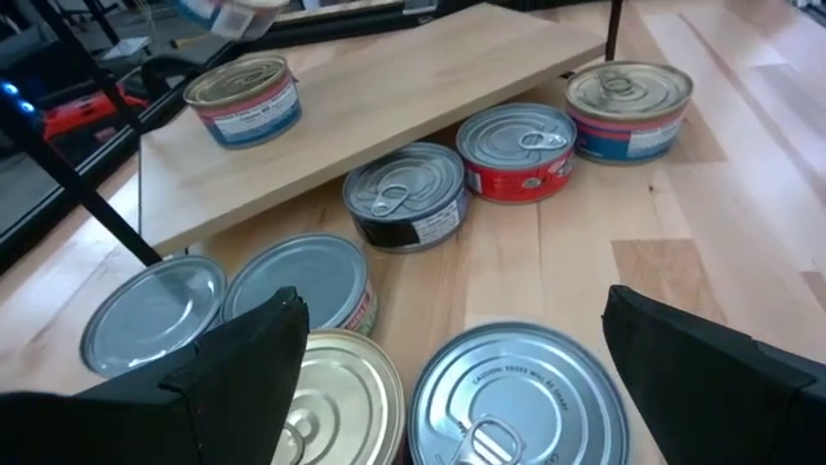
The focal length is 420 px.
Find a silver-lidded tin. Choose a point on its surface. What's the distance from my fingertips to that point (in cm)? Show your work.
Where the fingertips would meet: at (455, 309), depth ≈ 11.0 cm
Silver-lidded tin: at (518, 395), depth ≈ 17.3 cm
Ahead = object depth - fingertip depth = 17.3 - 11.0 = 6.3 cm
Right of the fingertips ≈ 3.2 cm
Down from the fingertips ≈ 4.7 cm
Distance = √(ahead² + right² + down²) = √(6.3² + 3.2² + 4.7²) = 8.5 cm
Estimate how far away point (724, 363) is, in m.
0.068
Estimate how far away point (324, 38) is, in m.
0.650
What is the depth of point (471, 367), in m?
0.183
